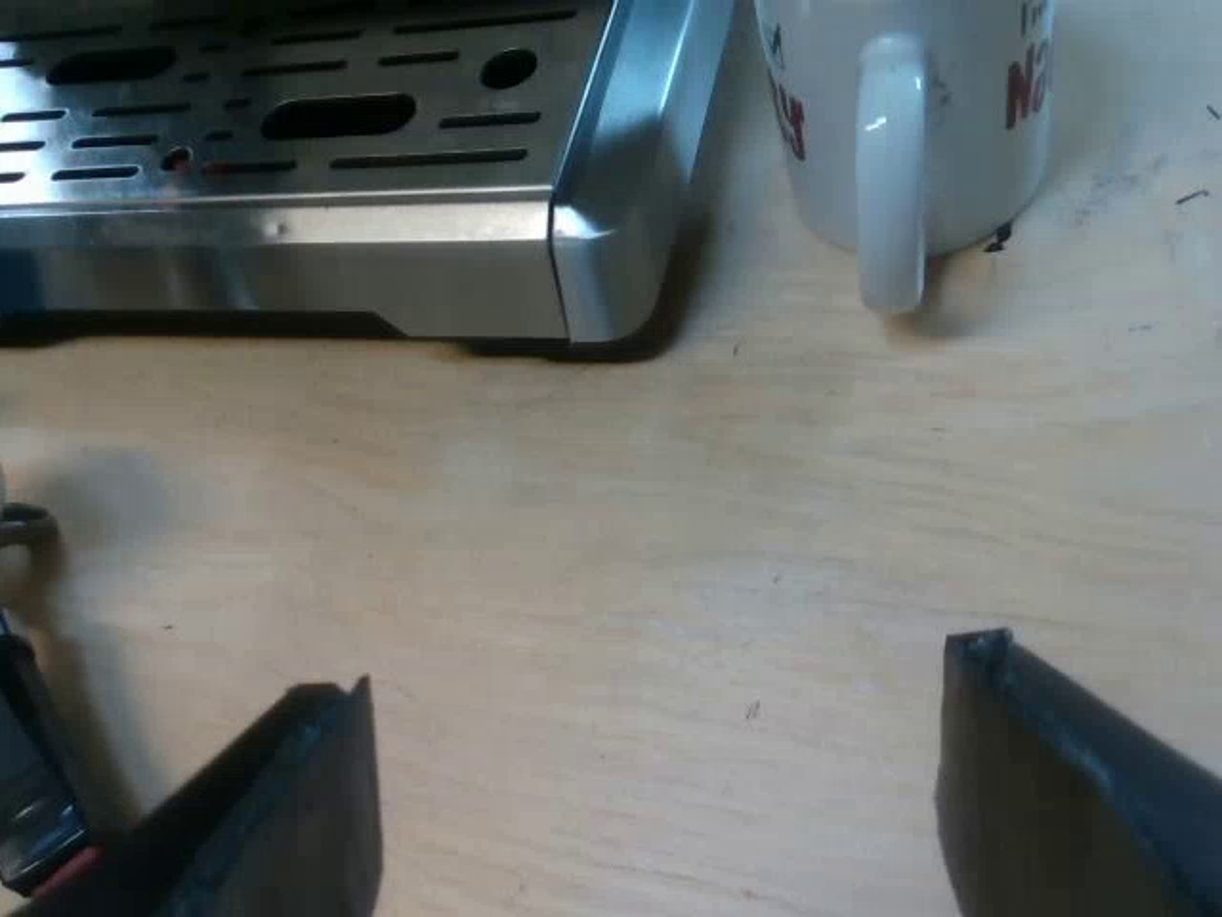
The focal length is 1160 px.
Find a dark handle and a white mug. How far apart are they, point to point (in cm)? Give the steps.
Dark handle: at (29, 763), depth ≈ 30.5 cm
White mug: at (917, 96), depth ≈ 28.6 cm
Gap in the image plane ≈ 28.0 cm
Depth gap = 30.5 - 28.6 = 1.9 cm
Distance = √(gap in the image plane² + depth gap²) = √(28.0² + 1.9²) = 28.1 cm
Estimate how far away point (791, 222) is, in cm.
38.4
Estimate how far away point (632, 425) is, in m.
0.355
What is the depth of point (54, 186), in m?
0.399
